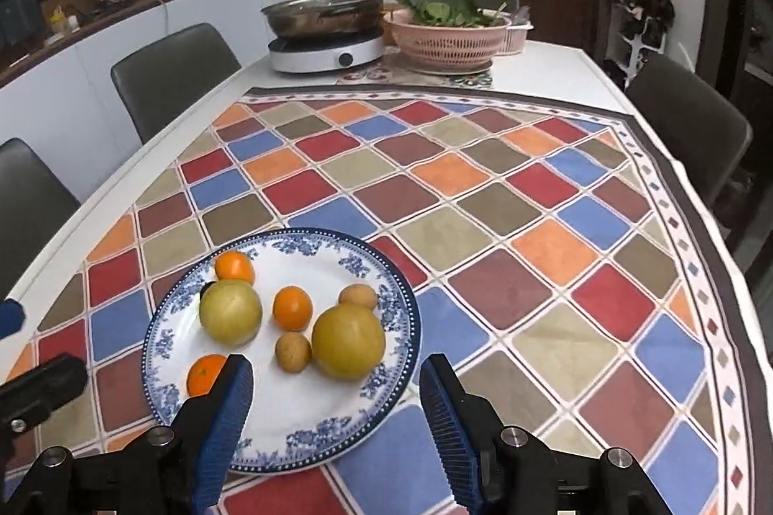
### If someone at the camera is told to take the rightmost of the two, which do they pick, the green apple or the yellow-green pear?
the yellow-green pear

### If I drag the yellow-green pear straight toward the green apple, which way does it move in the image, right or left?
left

